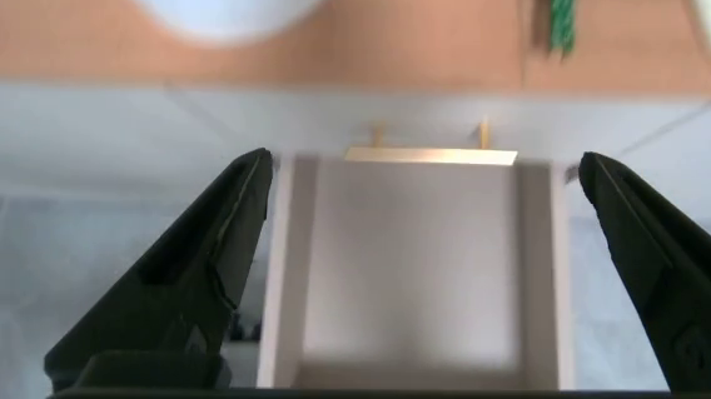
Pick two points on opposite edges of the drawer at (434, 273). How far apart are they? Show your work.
Physical size ≈ 37.7 cm
Endpoints: (268, 272), (568, 275)
Size in the image = √((568 − 268)² + (275 − 272)²) = 300 px
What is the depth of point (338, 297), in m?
0.609
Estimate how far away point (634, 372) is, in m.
0.964
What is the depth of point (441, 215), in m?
0.625
